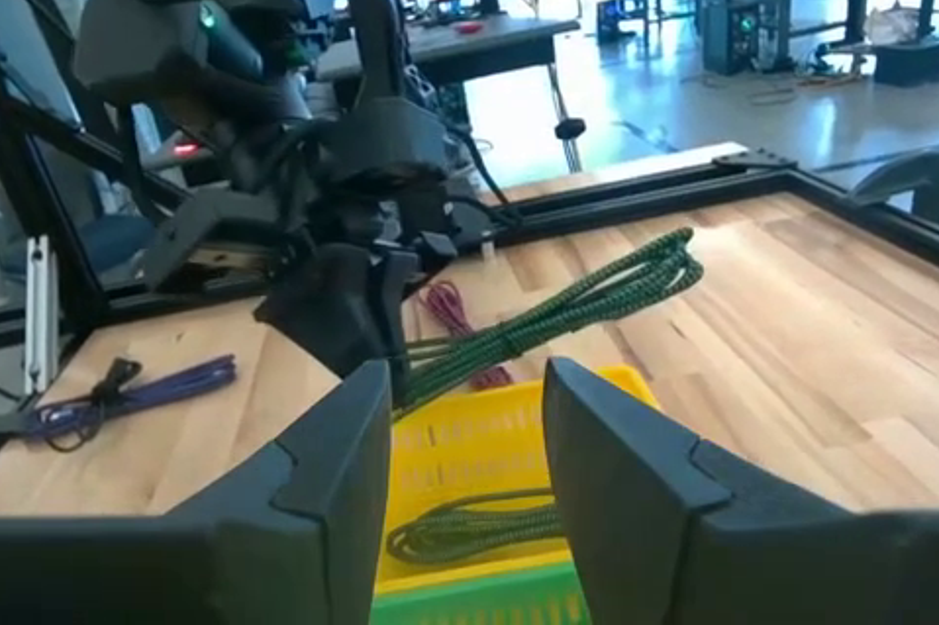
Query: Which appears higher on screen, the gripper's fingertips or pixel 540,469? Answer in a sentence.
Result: In the camera image, the gripper's fingertips appear higher than pixel 540,469.
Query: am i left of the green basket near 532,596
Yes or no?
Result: Yes.
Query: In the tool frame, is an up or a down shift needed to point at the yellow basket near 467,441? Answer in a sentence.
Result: In the gripper's own frame, the vertical direction toward the yellow basket near 467,441 is down.
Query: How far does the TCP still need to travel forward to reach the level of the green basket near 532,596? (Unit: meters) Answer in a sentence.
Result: Ignoring sideways offset, the green basket near 532,596 is ahead of the fingertips along the approach axis by 0.082 meters.
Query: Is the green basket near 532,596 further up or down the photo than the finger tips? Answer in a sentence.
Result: In the photo, the green basket near 532,596 appears further down.
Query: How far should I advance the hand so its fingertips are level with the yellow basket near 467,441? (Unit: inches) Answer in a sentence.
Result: In the pointing direction, the distance still to close between the jaws and the yellow basket near 467,441 is 7.6 inches.
